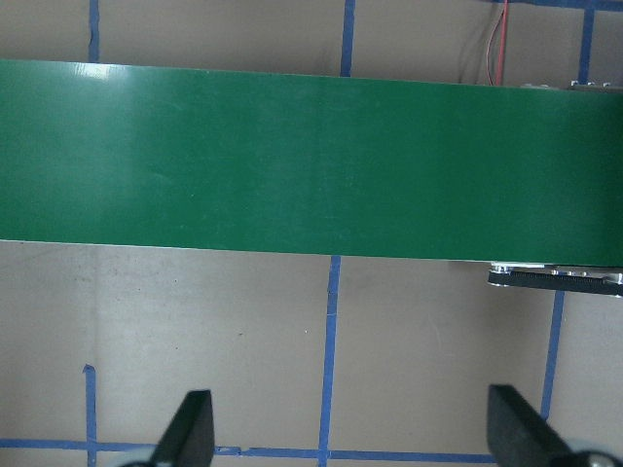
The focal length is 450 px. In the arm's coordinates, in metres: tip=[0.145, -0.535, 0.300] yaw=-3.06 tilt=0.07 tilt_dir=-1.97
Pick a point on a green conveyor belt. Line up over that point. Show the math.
Green conveyor belt: at (120, 155)
Where the gripper would land: (317, 275)
Error right in the image: about -0.163 m
Error up in the image: about 0.116 m
Image right, in the arm's axes = (cos(yaw), sin(yaw)) = (cos(-3.06), sin(-3.06)) = (-0.997, -0.082)
Image up, in the arm's axes = (-sin(yaw), cos(yaw)) = (0.082, -0.997)
Move = error right * image right + error up * image up = -0.163 * (-0.997, -0.082) + 0.116 * (0.082, -0.997) = (0.172, -0.102) m
Target = tip + move = (0.145, -0.535) + (0.172, -0.102) = (0.317, -0.637) m
Distance to move = sqrt(0.172^2 + (-0.102)^2) = 0.200 m
Lined up to begin with (within 0.02 m)? 0.200 >= 0.02, so no
